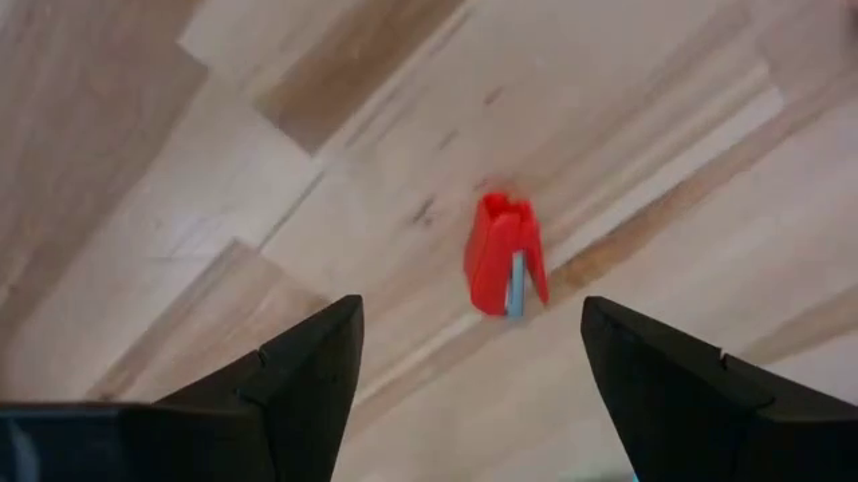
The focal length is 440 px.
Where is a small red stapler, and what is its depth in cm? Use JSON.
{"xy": [506, 252], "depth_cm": 13.3}
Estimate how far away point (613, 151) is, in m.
0.134
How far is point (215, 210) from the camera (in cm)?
13.6
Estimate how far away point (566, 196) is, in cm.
14.1
